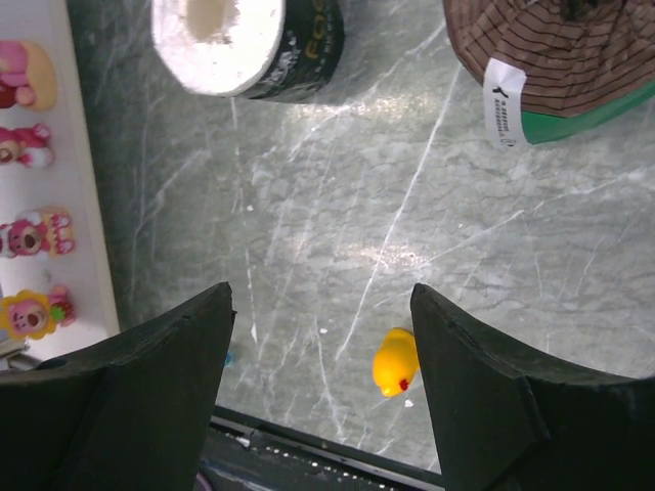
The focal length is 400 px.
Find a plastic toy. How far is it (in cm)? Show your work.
Position in the image: (31, 314)
Opposite edges: (33, 292), (40, 337)
Size in the image = √((40 - 33)² + (337 - 292)²) = 46 px
Real size ≈ 5.1 cm
Distance = focal length × real size / size in the image = 400 × 5.1 / 46 = 44.3 cm
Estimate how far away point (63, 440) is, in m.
0.059
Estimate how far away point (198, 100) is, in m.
0.394
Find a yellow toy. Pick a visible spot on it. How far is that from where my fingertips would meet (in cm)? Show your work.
Where the fingertips would meet: at (320, 293), depth ≈ 14.9 cm
Yellow toy: at (396, 358), depth ≈ 32.7 cm
Forward = object depth - fingertip depth = 32.7 - 14.9 = 17.8 cm
Right of the fingertips ≈ 5.5 cm
Down from the fingertips ≈ 7.5 cm
Straight-line distance = √(forward² + right² + down²) = √(17.8² + 5.5² + 7.5²) = 20.1 cm
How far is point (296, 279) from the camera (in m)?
0.402
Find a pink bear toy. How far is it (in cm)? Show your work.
Position in the image: (24, 145)
Opposite edges: (27, 128), (27, 167)
Size in the image = 167 - 128 = 39 px
Real size ≈ 3.7 cm
Distance = focal length × real size / size in the image = 400 × 3.7 / 39 = 37.9 cm
